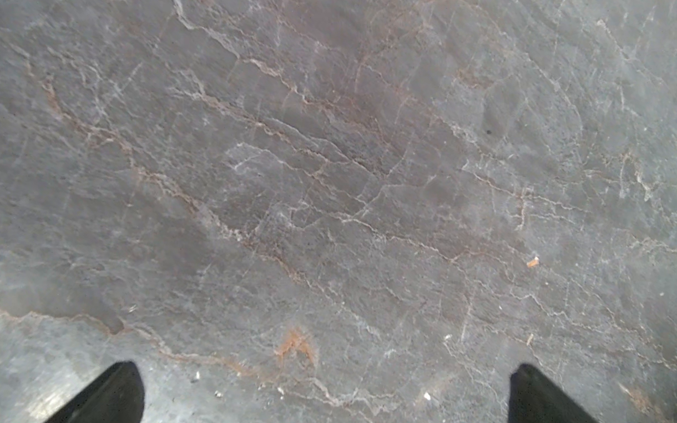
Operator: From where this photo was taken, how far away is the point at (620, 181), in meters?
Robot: The camera is 0.244 meters from the point at (620, 181).
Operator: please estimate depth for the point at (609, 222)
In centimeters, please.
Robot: It's about 24.2 centimeters away.
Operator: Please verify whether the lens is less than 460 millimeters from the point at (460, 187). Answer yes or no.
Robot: Yes.
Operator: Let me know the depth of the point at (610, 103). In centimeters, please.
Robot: Close to 23.8 centimeters.
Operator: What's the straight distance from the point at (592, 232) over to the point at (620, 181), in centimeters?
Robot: Roughly 3.9 centimeters in a straight line.
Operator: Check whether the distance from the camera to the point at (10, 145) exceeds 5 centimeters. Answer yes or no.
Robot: Yes.
